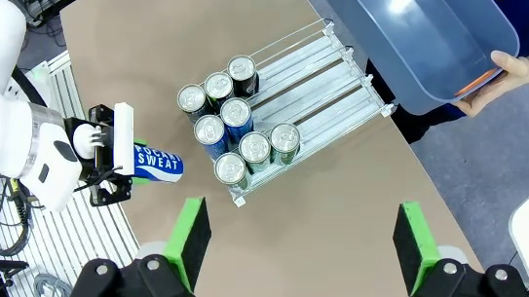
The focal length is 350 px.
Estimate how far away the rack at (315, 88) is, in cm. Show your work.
Real size ≈ 26.1 cm
Opposite edges: (251, 54), (313, 154)
Apparent size = √((313 − 251)² + (154 − 54)²) = 118 px
Distance from the camera = focal length × real size / apparent size = 350 × 26.1 / 118 = 77.4 cm
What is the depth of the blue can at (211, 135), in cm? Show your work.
Real size ≈ 4.4 cm
Opposite edges: (201, 142), (223, 128)
Apparent size = √((223 − 201)² + (142 − 128)²) = 26 px
Distance from the camera = focal length × real size / apparent size = 350 × 4.4 / 26 = 59.2 cm
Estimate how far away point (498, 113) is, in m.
1.764
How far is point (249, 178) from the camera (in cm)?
64.6
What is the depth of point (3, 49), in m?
0.300
